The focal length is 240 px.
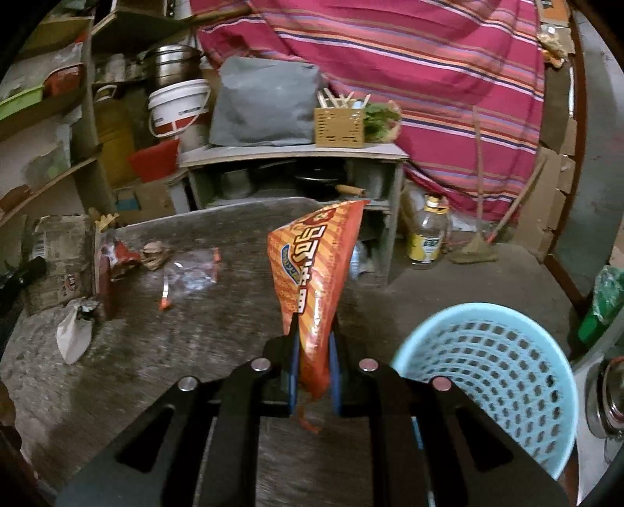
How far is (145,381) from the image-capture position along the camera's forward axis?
0.177 meters

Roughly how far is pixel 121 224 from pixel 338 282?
1041 mm

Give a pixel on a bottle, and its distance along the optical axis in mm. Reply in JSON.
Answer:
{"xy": [427, 234], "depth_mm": 977}

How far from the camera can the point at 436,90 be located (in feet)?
2.630

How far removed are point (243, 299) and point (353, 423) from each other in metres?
0.182

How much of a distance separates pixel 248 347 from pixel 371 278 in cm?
87.1

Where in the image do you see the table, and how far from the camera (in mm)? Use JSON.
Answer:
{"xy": [156, 351], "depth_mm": 208}

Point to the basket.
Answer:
[507, 370]

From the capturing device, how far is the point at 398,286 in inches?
38.55

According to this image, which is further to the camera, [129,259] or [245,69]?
[245,69]

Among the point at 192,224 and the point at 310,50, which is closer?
the point at 192,224

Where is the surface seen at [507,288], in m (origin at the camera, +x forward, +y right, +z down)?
(0.898, 0.970, 0.160)

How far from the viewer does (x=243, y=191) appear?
35.29 inches

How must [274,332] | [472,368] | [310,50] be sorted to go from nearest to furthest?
1. [274,332]
2. [472,368]
3. [310,50]

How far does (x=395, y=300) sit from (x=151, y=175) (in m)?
1.076

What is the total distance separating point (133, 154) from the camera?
0.663 meters

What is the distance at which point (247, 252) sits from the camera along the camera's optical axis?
0.347 meters

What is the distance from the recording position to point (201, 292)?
0.282 m

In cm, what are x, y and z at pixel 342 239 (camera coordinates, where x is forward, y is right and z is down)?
(11.7, 1.5, -0.9)

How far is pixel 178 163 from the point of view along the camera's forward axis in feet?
2.641
